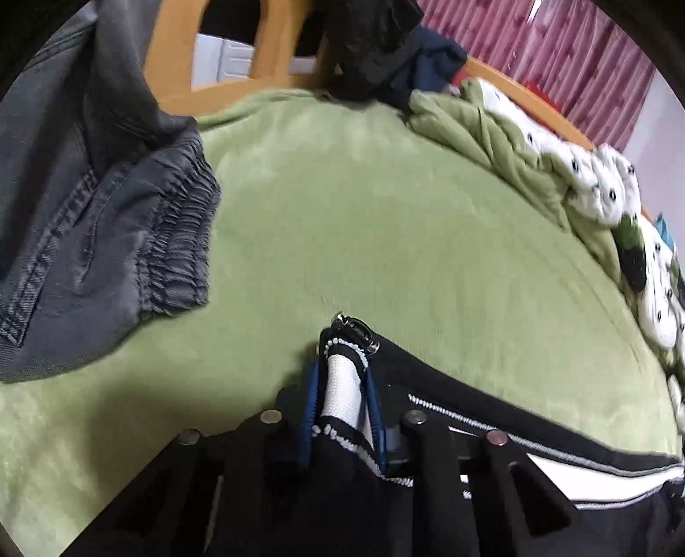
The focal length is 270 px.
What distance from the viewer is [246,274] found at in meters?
0.17

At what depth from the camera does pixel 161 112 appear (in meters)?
0.15

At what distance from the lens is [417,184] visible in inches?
12.64

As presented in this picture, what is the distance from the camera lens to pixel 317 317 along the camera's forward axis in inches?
6.28

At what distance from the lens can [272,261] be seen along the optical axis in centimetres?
17.8

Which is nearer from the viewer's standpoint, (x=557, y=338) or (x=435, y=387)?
(x=435, y=387)

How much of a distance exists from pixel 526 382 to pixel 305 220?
0.22 meters

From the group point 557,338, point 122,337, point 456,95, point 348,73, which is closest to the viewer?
point 122,337

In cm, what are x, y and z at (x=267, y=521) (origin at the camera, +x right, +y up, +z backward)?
(-1.5, -4.9, -3.7)

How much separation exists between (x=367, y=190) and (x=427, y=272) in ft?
0.37

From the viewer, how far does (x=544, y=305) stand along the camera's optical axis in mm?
241

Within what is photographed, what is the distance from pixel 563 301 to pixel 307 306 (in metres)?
0.32

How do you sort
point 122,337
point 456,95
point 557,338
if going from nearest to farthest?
point 122,337 < point 557,338 < point 456,95

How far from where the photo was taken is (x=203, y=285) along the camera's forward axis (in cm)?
14.5

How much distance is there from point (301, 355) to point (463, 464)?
101 mm

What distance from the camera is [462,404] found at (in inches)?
5.26

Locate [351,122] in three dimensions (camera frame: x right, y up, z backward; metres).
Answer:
(0.016, 0.269, -0.414)

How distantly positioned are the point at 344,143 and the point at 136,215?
0.909 ft

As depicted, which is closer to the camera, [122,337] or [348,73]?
[122,337]

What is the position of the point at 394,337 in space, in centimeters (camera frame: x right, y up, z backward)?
(3.2, -3.7, -16.5)

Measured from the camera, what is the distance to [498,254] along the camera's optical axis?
0.893 ft

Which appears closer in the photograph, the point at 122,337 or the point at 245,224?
the point at 122,337

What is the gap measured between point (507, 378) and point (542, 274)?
198 mm
